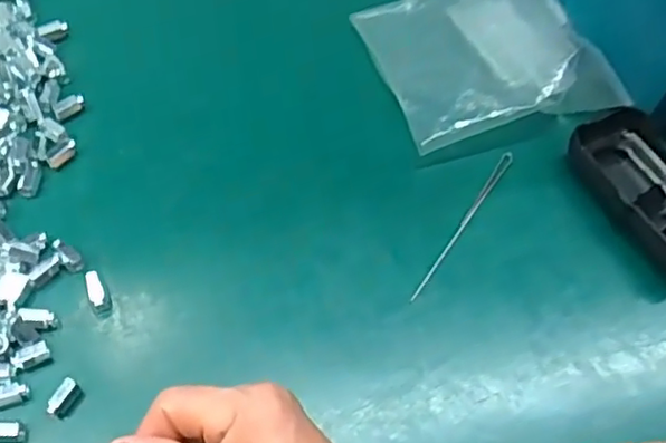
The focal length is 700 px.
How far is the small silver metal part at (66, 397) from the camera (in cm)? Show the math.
Endpoints: (76, 381), (51, 416)
Physical size ≈ 2.4 cm
Size in the image = √((76 − 51)² + (416 − 381)²) = 43 px
Distance from the camera = focal length × physical size / size in the image = 700 × 2.4 / 43 = 39.1 cm
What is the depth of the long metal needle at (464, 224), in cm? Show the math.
Endpoints: (511, 152), (410, 303)
Physical size ≈ 11.1 cm
Size in the image = √((511 − 410)² + (303 − 152)²) = 182 px
Distance from the camera = focal length × physical size / size in the image = 700 × 11.1 / 182 = 42.7 cm
